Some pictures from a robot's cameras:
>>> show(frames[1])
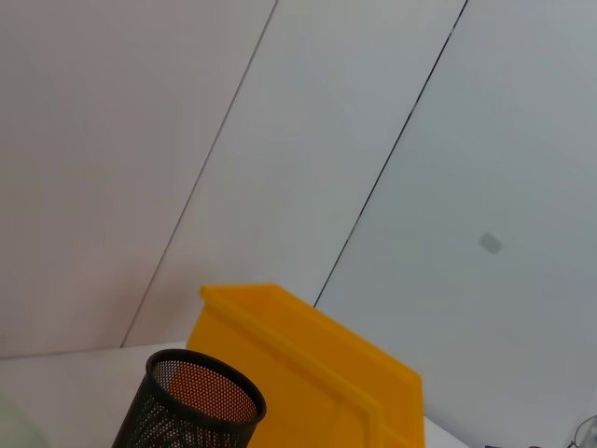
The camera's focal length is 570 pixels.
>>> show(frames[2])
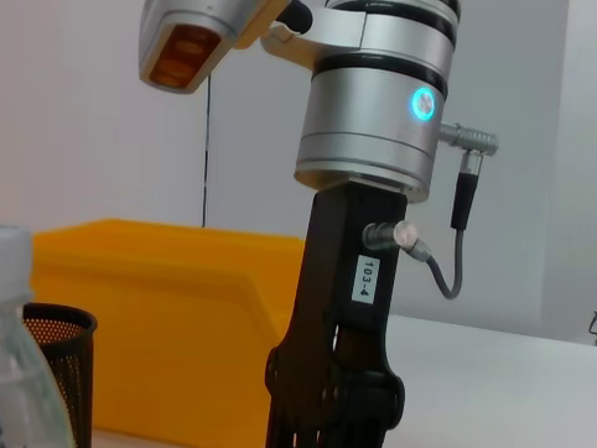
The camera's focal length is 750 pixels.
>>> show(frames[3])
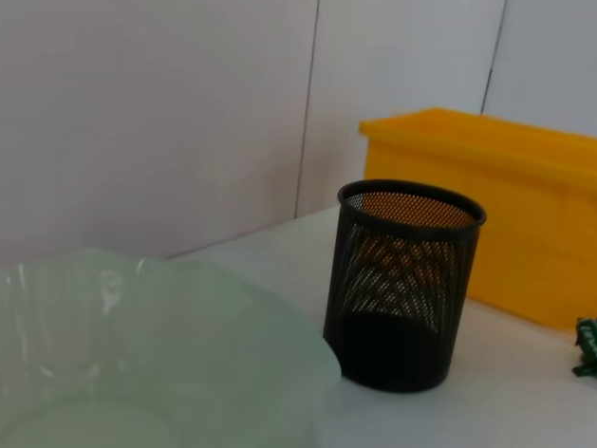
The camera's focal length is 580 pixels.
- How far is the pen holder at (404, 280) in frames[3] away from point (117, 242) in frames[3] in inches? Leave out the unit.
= 9
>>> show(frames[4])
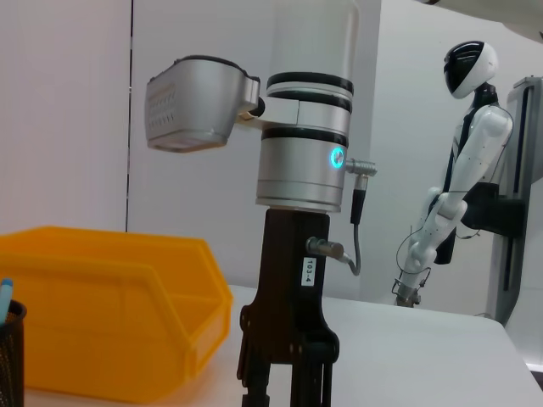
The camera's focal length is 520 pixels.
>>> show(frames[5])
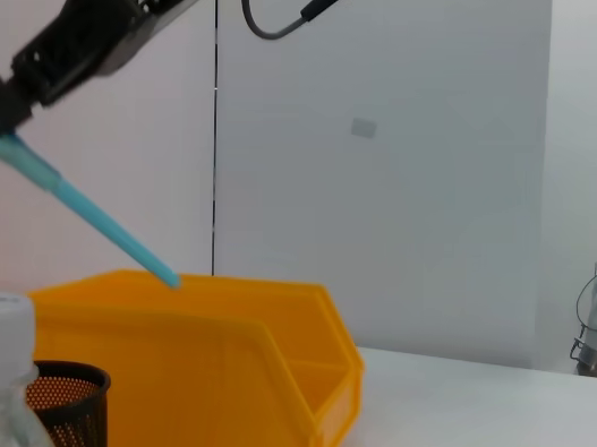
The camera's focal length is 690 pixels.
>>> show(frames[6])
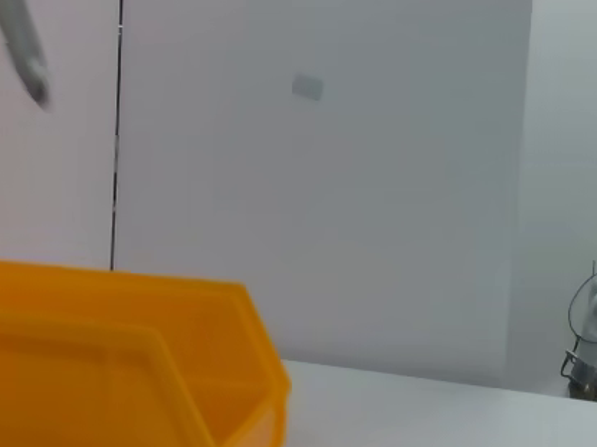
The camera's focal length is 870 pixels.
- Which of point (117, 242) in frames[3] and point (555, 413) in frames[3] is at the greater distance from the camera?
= point (117, 242) in frames[3]
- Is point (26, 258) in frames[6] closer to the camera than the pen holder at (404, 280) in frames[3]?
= No
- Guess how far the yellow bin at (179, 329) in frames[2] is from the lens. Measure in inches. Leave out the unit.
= 18
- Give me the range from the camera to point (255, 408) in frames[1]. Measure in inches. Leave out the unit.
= 15
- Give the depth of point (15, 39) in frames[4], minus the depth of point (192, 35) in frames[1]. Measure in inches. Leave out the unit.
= 5
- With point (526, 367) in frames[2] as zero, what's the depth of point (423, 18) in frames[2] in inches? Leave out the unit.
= -14
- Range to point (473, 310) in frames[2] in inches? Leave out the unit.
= 33
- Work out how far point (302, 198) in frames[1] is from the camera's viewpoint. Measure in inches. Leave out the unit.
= 29
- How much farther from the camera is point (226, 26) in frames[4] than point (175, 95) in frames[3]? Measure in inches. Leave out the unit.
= 16
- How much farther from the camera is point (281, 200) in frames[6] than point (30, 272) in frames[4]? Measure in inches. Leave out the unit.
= 17
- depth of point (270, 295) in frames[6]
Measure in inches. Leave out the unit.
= 34
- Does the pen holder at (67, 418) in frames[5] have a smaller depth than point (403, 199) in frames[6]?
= Yes
